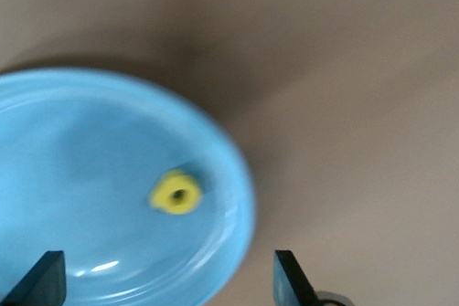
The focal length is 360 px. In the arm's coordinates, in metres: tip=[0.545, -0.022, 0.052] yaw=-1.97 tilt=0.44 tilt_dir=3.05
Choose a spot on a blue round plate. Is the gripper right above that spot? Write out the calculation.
Blue round plate: at (35, 166)
Where the gripper would land: (163, 192)
Offset right in the picture ~ -0.068 m
Offset up in the picture ~ 0.022 m
Picture right, in the arm's axes = (cos(yaw), sin(yaw)) = (cos(-1.97), sin(-1.97)) = (-0.389, -0.921)
Picture up, in the arm's axes = (-sin(yaw), cos(yaw)) = (0.921, -0.389)
Move = offset right * picture right + offset up * picture up = -0.068 * (-0.389, -0.921) + 0.022 * (0.921, -0.389) = (0.047, 0.054) m
New position = tip + move = (0.545, -0.022) + (0.047, 0.054) = (0.592, 0.032) m
Length of the move = sqrt(0.047**2 + 0.054**2) = 0.072 m
Lined up (within 0.02 m)? 0.072 >= 0.02, so no
